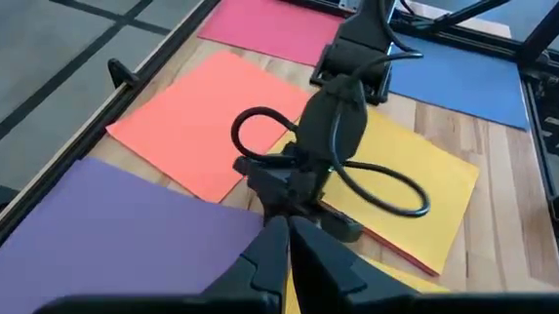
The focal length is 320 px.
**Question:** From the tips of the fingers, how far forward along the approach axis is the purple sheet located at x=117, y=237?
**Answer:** 26.7 centimeters

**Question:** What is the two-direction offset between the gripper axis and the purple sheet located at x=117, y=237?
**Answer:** 20.2 centimeters left / 15.9 centimeters down

